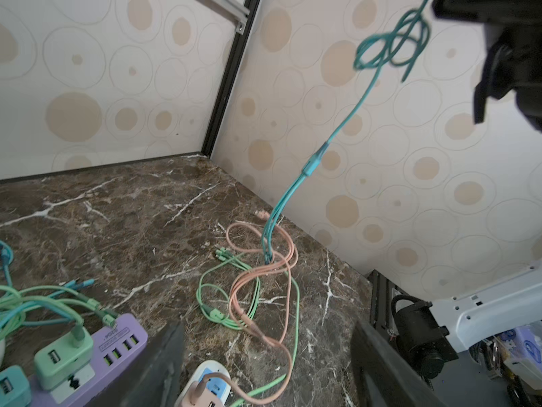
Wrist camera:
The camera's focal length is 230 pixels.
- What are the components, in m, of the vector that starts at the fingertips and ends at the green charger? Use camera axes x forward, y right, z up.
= (0.121, -0.190, -0.085)
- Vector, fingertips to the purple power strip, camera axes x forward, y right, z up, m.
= (0.184, -0.190, -0.105)
